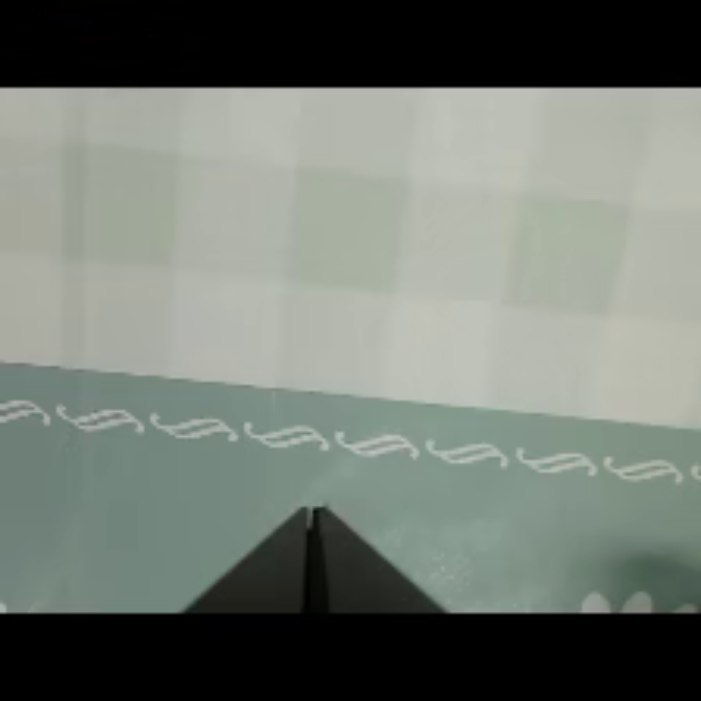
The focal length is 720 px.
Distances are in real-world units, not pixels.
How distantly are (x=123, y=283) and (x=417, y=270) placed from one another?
0.109 meters

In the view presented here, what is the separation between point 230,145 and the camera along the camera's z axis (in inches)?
9.93

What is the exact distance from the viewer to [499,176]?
0.845 ft

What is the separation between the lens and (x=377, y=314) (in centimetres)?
26.9

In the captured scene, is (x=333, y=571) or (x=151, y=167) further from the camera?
(x=151, y=167)

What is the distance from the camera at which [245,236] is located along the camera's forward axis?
0.856ft

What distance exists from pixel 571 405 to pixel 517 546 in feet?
0.206

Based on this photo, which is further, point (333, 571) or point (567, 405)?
point (567, 405)

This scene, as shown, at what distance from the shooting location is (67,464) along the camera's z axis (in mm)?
284

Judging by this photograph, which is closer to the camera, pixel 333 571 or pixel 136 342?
pixel 333 571

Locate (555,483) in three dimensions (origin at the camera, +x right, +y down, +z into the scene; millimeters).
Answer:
(101, 38, 289)

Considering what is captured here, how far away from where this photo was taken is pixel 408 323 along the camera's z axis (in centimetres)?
27.0

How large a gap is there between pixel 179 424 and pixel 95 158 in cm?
10.2

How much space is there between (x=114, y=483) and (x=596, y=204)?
212mm

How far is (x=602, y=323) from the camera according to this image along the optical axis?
27.3cm

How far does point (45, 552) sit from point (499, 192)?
0.227 meters

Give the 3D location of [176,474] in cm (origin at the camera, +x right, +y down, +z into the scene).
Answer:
(-5.1, 3.4, 28.6)

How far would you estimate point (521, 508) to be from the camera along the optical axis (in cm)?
29.1

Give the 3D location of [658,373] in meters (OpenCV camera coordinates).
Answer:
(0.137, -0.006, 0.278)

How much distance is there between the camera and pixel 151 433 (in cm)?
28.1

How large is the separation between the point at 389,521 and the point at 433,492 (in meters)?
0.021
